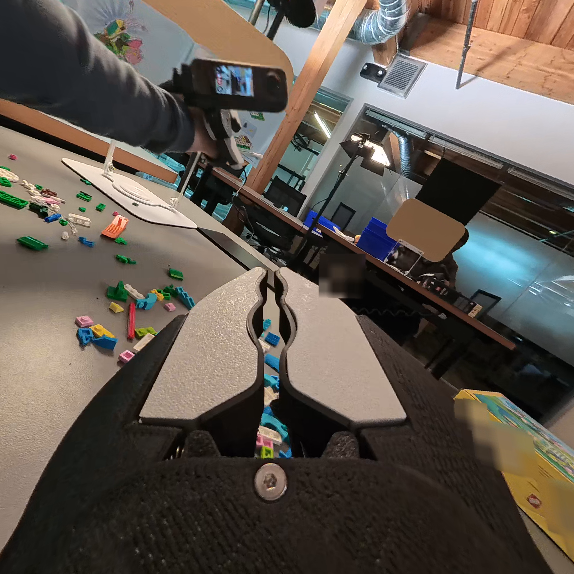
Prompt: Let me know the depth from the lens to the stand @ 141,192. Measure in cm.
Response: 55.0

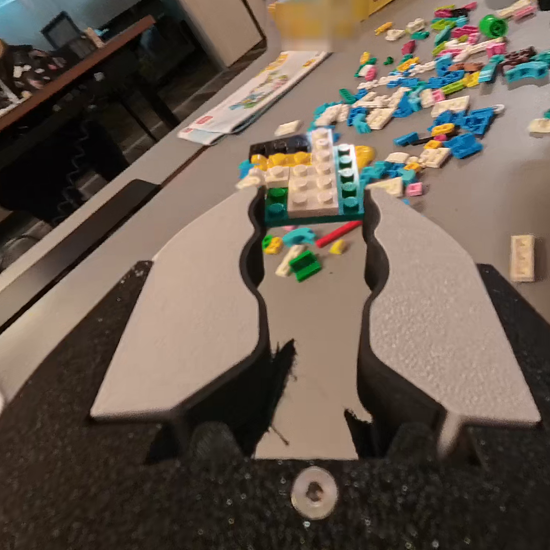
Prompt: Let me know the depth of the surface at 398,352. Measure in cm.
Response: 7.3

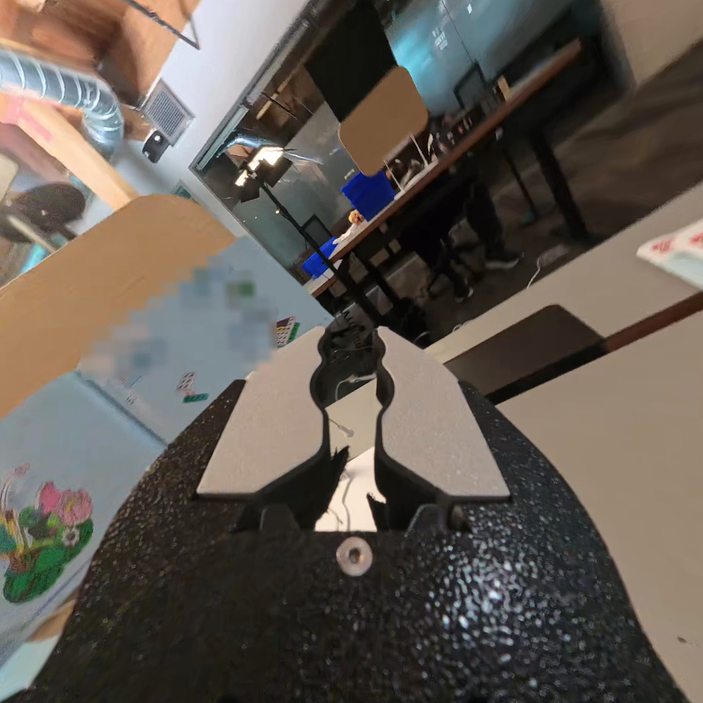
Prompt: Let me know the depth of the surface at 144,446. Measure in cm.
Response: 24.3

